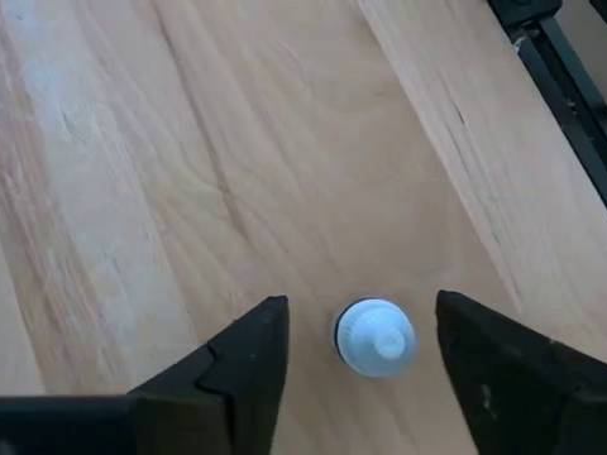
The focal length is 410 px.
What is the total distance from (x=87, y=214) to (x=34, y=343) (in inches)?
1.64

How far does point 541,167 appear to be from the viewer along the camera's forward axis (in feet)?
0.441

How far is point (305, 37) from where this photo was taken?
14.5 cm

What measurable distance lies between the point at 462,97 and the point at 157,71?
105mm

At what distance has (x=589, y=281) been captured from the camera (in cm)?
12.7

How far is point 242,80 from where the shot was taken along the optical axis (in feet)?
0.465

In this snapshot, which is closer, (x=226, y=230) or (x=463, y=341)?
(x=463, y=341)

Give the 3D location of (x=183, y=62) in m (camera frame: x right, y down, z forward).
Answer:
(-0.041, -0.057, 0.143)

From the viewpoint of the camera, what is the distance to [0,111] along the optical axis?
0.140 metres

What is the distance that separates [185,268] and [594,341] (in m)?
0.130

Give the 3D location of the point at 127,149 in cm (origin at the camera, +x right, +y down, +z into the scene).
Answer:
(-5.8, -2.6, 13.7)

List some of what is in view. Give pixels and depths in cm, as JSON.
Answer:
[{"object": "small white-capped food coloring bottle", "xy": [374, 338], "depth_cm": 8.3}]

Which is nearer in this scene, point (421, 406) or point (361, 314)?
point (361, 314)

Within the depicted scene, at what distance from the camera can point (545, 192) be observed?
13.3cm

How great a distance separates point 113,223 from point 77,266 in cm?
1.7

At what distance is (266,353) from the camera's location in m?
0.080

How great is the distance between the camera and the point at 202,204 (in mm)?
133

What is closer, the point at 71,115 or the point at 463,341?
the point at 463,341
